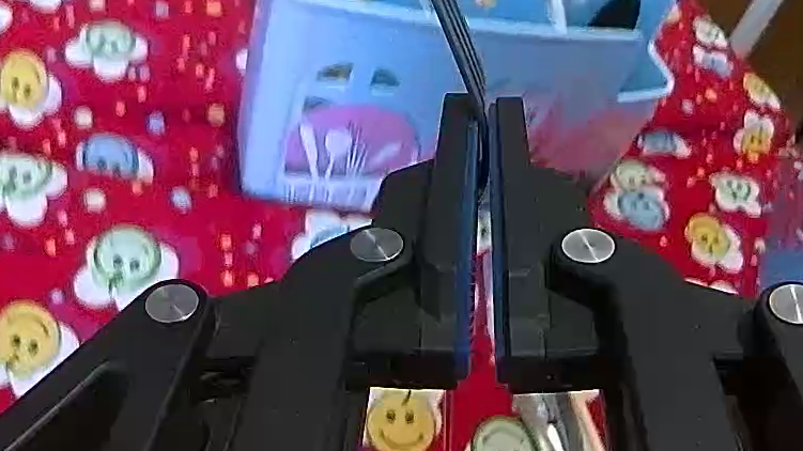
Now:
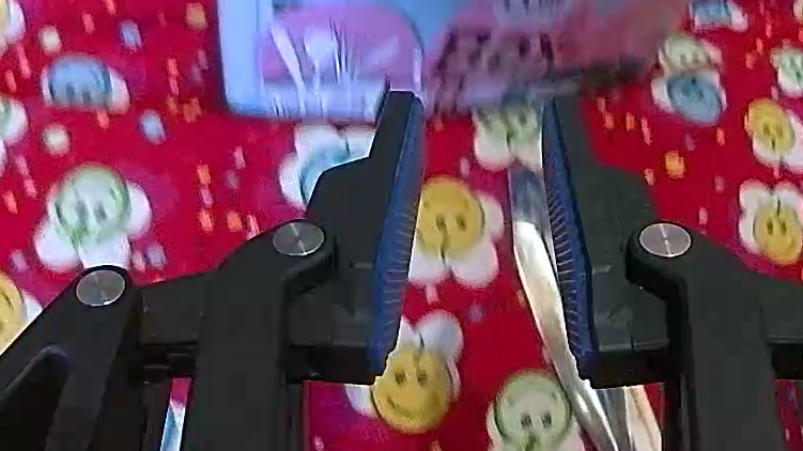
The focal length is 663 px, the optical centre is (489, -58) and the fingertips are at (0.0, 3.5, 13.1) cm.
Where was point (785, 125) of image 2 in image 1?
[721, 235]
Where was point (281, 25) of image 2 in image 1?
[309, 122]
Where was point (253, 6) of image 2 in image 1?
[286, 106]
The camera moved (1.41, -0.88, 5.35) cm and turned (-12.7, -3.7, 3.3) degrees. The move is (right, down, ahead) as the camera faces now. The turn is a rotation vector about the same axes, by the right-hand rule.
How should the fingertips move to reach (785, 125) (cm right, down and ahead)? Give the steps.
In image 1: (721, 235)
Lens distortion: too large to triangulate
Estimated depth ≈ 28.1 cm
Right of the camera ≈ 13.9 cm
Down from the camera ≈ 8.6 cm
Offset = (right, down, depth) − fingertips = (13.9, 8.6, 28.1) − (0.0, 3.5, 13.1) = (13.9, 5.1, 15.0) cm
Between the fingers? no
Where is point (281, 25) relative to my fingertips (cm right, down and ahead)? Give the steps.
In image 1: (309, 122)
Lens distortion: small
Corrected for the turn = (309, 122) rotated by (12.7, 3.7, -3.3) degrees = (366, -22)
Shift in x = 366 − 281 = 85 px
Pixels from centre = 366 − 489 = -123 px
Depth = (focal length × move right − pixels from centre × move ahead) ÷ shift = (663 × 1.41 − (-123) × 5.35) ÷ 85 = (934.83 − (-658.05)) ÷ 85 = 1592.88 ÷ 85 = 18.7 cm
Right of the camera ≈ -6.1 cm
Down from the camera ≈ 2.4 cm
Offset = (right, down, depth) − fingertips = (-6.1, 2.4, 18.7) − (0.0, 3.5, 13.1) = (-6.1, -1.1, 5.6) cm
Between the fingers? no
